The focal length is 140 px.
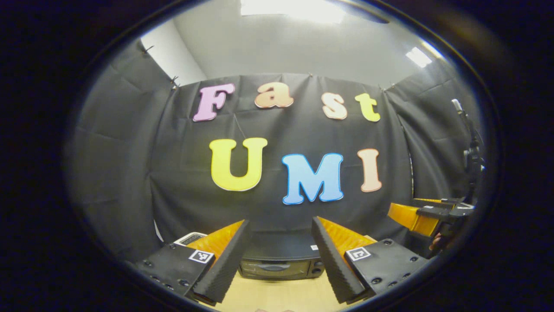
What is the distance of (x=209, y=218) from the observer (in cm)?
71.6

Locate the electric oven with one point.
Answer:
(280, 262)

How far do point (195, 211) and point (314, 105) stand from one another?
112.7 centimetres

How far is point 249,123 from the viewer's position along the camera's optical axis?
84.2 centimetres

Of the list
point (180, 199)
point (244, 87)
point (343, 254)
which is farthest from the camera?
point (244, 87)

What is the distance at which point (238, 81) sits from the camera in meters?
0.91

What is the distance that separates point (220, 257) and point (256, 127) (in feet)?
2.74

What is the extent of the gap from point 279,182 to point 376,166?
69.7cm

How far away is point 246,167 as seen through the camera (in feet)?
2.57

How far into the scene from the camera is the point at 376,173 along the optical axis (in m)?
0.78

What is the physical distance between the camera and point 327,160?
79.6 centimetres

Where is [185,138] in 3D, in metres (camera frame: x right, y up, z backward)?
(-0.641, 0.166, -0.794)

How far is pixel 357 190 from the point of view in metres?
0.77

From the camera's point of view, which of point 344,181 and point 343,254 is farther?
point 344,181

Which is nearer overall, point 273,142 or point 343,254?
point 343,254

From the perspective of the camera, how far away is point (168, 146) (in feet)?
2.44

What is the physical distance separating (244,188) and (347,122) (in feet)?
2.76

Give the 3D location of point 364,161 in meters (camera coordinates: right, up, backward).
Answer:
(0.574, -0.014, -0.793)
